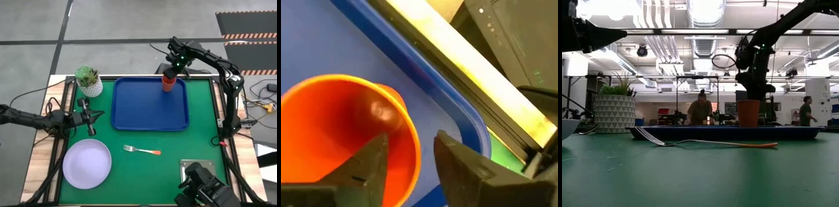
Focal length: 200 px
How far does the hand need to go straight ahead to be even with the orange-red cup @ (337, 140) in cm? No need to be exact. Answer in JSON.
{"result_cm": 3}
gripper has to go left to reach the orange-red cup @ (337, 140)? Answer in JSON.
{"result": true}
